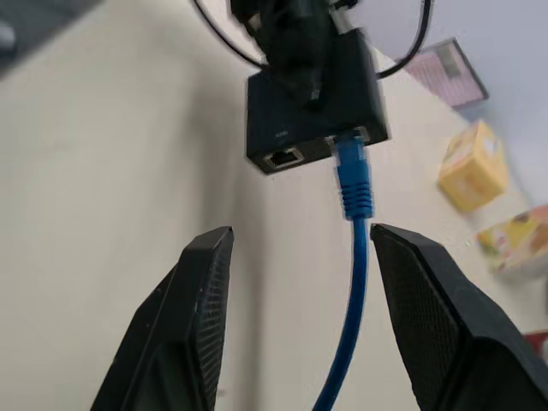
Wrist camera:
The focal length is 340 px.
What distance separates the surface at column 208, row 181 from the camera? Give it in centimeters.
23.8cm or so.

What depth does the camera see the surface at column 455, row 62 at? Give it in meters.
The surface at column 455, row 62 sits about 0.794m away.

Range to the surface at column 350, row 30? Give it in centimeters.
14.7cm.

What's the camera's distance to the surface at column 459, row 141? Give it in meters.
It's 0.541m away.

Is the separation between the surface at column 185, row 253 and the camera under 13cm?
yes

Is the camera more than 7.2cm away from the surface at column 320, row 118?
yes

